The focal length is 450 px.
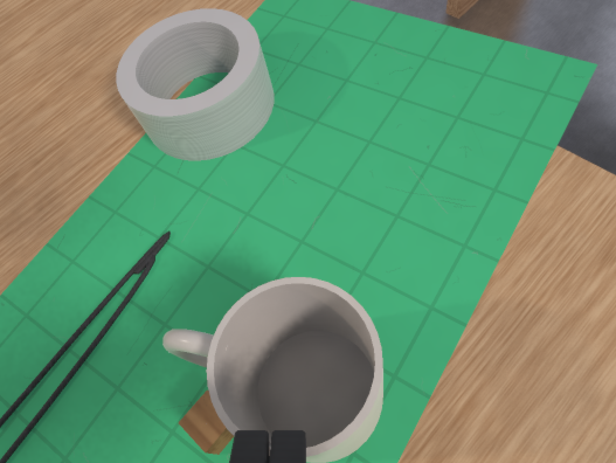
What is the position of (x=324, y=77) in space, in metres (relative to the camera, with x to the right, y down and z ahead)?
(0.013, -0.120, 0.358)

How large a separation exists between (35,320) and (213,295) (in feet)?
0.398

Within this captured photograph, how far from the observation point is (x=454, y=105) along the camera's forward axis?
1.070 feet

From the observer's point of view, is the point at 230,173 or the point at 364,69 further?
the point at 364,69

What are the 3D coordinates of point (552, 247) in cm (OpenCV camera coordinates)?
(14.2, 0.9, 26.7)

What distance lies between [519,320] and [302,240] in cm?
13.4

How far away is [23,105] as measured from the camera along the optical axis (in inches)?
15.65

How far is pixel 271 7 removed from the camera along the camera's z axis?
0.408 m

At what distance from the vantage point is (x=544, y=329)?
0.246 meters

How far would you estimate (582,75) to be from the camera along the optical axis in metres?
0.322

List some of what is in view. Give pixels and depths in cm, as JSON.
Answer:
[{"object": "mug", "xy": [293, 365], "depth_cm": 25.2}, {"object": "block", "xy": [206, 426], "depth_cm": 22.7}]

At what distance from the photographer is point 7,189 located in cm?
35.3

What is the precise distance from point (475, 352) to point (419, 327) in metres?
0.031

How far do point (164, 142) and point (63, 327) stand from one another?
143 mm

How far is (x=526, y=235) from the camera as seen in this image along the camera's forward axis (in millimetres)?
273

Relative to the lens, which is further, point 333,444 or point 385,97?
point 385,97

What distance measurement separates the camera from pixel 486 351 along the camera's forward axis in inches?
9.64
